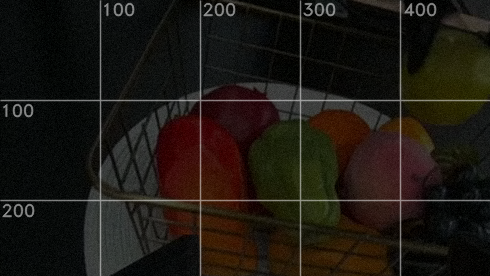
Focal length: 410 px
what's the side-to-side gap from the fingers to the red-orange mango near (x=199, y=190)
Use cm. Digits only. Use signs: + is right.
-7.4

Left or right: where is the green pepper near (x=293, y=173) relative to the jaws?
left

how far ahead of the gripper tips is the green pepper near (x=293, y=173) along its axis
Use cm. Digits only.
15.6

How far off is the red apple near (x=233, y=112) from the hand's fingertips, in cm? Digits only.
23.5

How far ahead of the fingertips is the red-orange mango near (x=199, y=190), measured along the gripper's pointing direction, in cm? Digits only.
15.2

